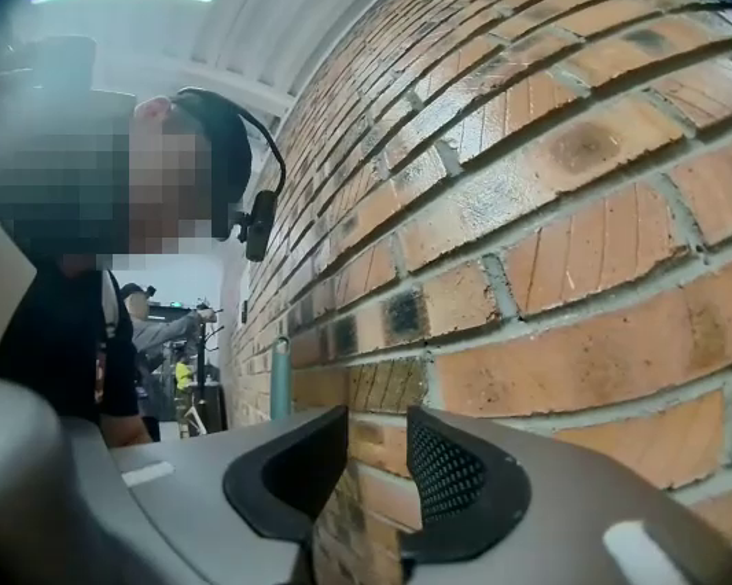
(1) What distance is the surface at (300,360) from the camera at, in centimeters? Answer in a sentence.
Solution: The surface at (300,360) has a depth from the camera of 34 cm.
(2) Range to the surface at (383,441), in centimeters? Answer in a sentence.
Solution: The depth of the surface at (383,441) is 17 cm.
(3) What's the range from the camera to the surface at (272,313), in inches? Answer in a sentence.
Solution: From where the picture was taken, the surface at (272,313) is about 19 in away.
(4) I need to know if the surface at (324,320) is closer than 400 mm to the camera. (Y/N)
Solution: Y.
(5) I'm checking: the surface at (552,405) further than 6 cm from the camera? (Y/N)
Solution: Y.
